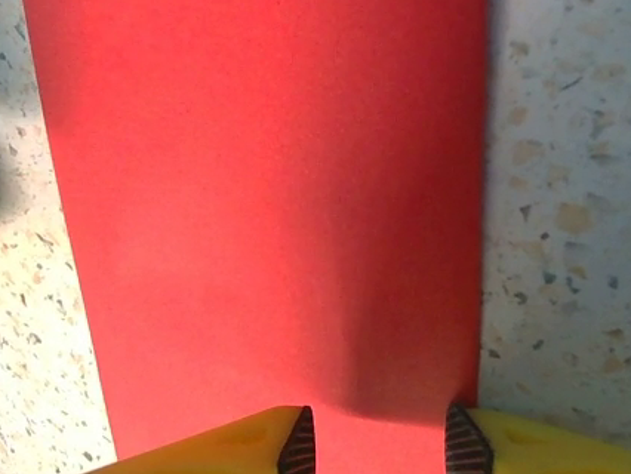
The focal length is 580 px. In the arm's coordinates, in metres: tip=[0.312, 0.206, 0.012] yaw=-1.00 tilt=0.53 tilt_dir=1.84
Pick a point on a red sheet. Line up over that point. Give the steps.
Red sheet: pixel (258, 28)
Where the gripper would land: (400, 417)
Offset right in the picture ≈ -0.023 m
Offset up in the picture ≈ 0.062 m
Picture right, in the arm's axes = (cos(yaw), sin(yaw)) = (cos(-1.00), sin(-1.00)) = (0.540, -0.841)
Picture up, in the arm's axes = (-sin(yaw), cos(yaw)) = (0.841, 0.540)
Move = offset right * picture right + offset up * picture up = -0.023 * (0.540, -0.841) + 0.062 * (0.841, 0.540) = (0.040, 0.053) m
Target = tip + move = (0.312, 0.206) + (0.040, 0.053) = (0.352, 0.259) m
Length of the move = sqrt(0.040^2 + 0.053^2) = 0.066 m
Lined up to begin with (within 0.02 m)? 0.066 >= 0.02, so no
